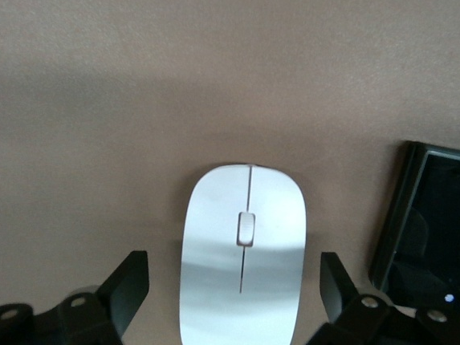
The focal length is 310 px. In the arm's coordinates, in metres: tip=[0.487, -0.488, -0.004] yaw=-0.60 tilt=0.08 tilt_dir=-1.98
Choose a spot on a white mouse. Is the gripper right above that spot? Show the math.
White mouse: at (243, 257)
Spot straight below the gripper: (234, 273)
Gap right in the picture ~ 0.006 m
Gap up in the picture ~ 0.021 m
Picture right, in the arm's axes = (cos(yaw), sin(yaw)) = (cos(-0.60), sin(-0.60)) = (0.825, -0.565)
Picture up, in the arm's axes = (-sin(yaw), cos(yaw)) = (0.565, 0.825)
Move = gap right * picture right + gap up * picture up = 0.006 * (0.825, -0.565) + 0.021 * (0.565, 0.825) = (0.017, 0.014) m
Goal = tip + move = (0.487, -0.488) + (0.017, 0.014) = (0.504, -0.474) m
Distance to move = sqrt(0.017**2 + 0.014**2) = 0.022 m
Lined up (within 0.02 m)? 0.022 >= 0.02, so no
